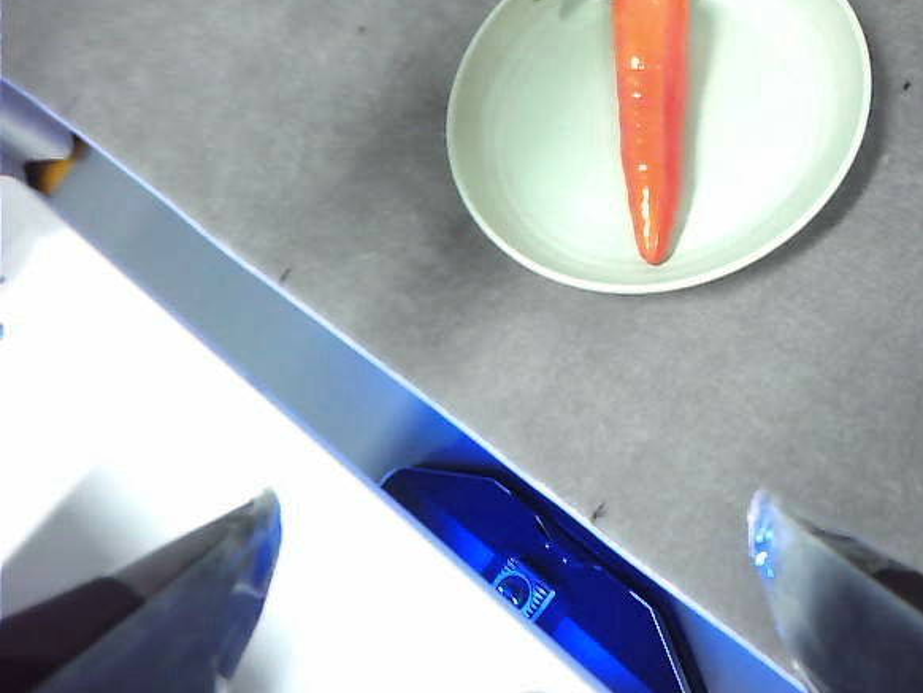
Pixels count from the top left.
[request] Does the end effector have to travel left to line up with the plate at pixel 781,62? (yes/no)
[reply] No.
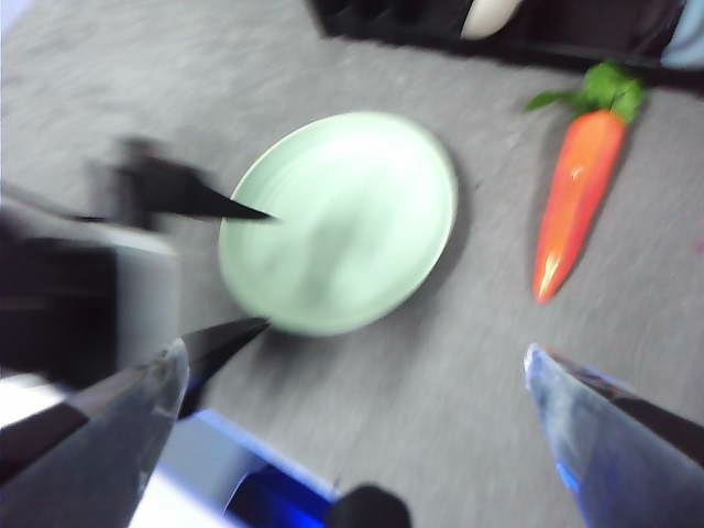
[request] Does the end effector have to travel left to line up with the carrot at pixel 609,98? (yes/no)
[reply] No.
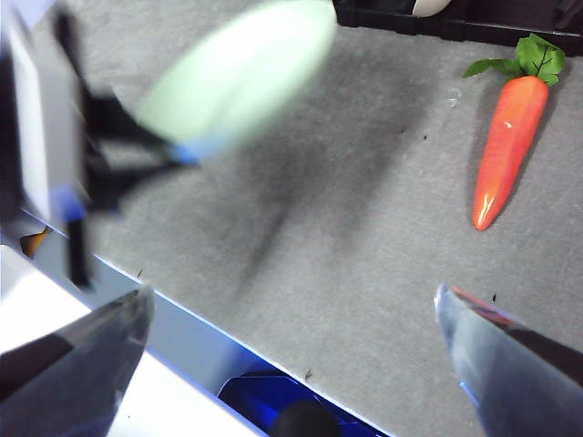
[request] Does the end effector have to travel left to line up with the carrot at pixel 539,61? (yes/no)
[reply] No.
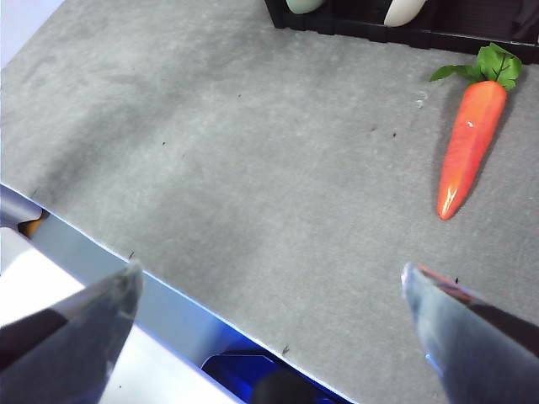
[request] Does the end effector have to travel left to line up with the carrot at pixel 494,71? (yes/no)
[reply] No.
